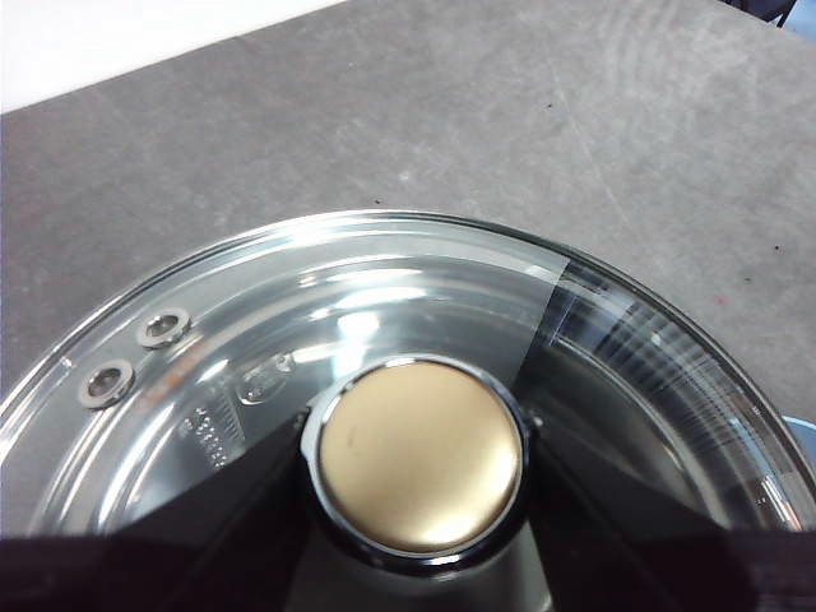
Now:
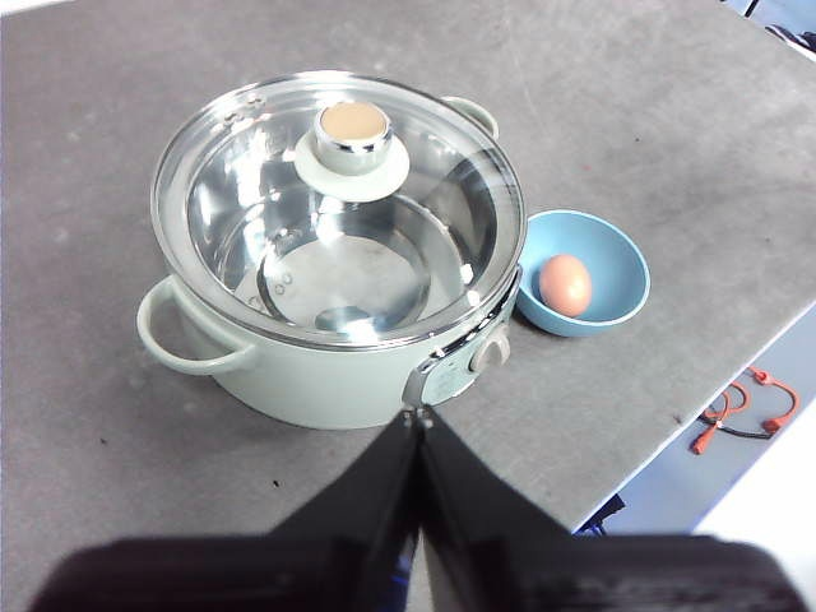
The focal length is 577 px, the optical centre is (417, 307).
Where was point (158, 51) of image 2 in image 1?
[99, 186]
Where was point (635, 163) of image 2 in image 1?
[787, 286]
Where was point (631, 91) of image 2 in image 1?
[746, 175]
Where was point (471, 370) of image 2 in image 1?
out of view
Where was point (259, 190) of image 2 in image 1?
hidden
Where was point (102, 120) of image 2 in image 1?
[12, 305]
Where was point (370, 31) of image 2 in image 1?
[386, 128]
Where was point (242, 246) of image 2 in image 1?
hidden
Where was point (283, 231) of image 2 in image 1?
hidden
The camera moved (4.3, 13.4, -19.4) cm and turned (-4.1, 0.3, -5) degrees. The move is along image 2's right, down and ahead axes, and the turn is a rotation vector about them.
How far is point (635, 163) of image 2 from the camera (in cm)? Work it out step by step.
Match in image 1: (787, 286)
Lens distortion: small
Corrected for the turn = (787, 286) rotated by (4.1, -0.3, 5) degrees = (786, 277)
Disparity in x = 786 - 635 = 151 px
Pixels from centre = 786 - 417 = 369 px
Depth = (focal length × move right - pixels from centre × move ahead) / disparity = (577 × 4.3 - 369 × (-19.4)) / 151 = (2481.1 - (-7158.6)) / 151 = 9639.7 / 151 = 63.8 cm
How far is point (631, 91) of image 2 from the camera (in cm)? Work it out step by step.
Match in image 1: (746, 175)
Lens distortion: small
Corrected for the turn = (746, 175) rotated by (4.1, -0.3, 5) degrees = (760, 161)
Disparity in x = 760 - 631 = 129 px
Pixels from centre = 760 - 417 = 343 px
Depth = (focal length × move right - pixels from centre × move ahead) / disparity = (577 × 4.3 - 343 × (-19.4)) / 129 = (2481.1 - (-6654.2)) / 129 = 9135.3 / 129 = 70.8 cm
